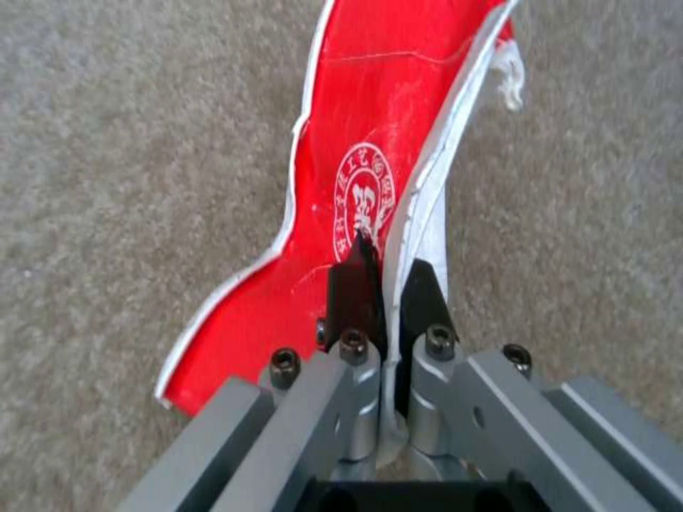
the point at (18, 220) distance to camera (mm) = 159
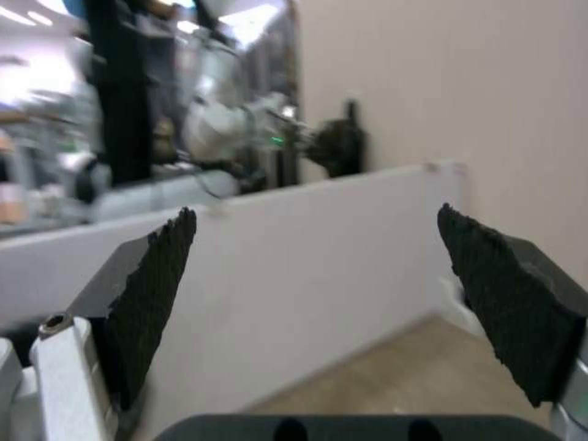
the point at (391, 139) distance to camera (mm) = 1376
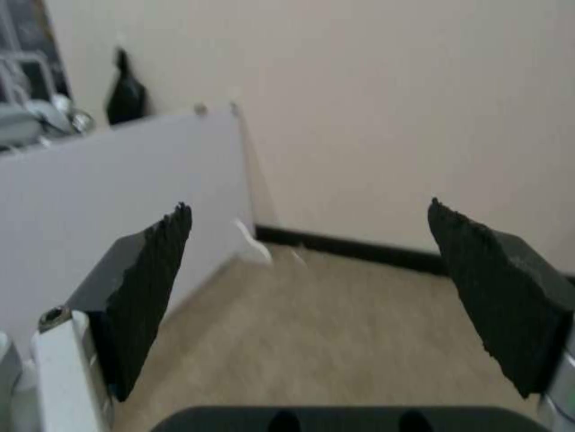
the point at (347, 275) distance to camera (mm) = 892
